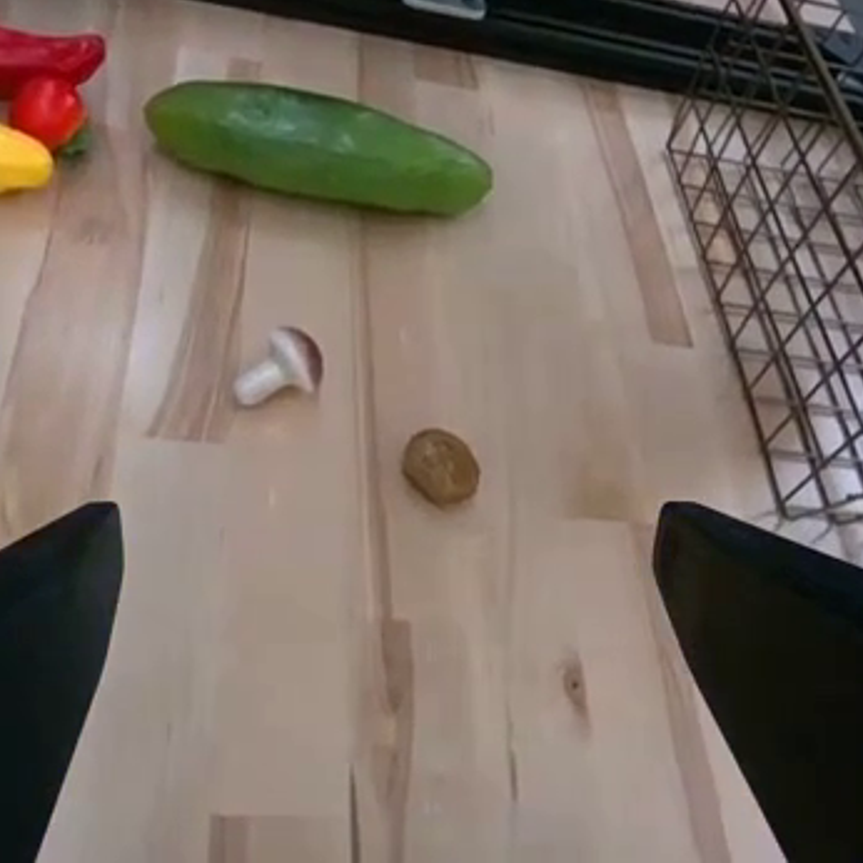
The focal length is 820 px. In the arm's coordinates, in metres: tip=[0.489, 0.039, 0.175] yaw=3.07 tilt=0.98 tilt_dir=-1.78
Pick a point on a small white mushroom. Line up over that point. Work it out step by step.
Small white mushroom: pixel (295, 367)
Going straight down, the gripper lands at: (258, 788)
Error right in the image ~ 0.003 m
Error up in the image ~ 0.150 m
Image right, in the arm's axes = (cos(yaw), sin(yaw)) = (cos(3.07), sin(3.07)) = (-0.997, 0.072)
Image up, in the arm's axes = (-sin(yaw), cos(yaw)) = (-0.072, -0.997)
Move = error right * image right + error up * image up = 0.003 * (-0.997, 0.072) + 0.150 * (-0.072, -0.997) = (-0.014, -0.149) m
Target = tip + move = (0.489, 0.039) + (-0.014, -0.149) = (0.475, -0.110) m
Distance to move = sqrt((-0.014)**2 + (-0.149)**2) = 0.150 m
Lined up before the move (within 0.02 m)? 0.150 >= 0.02, so no
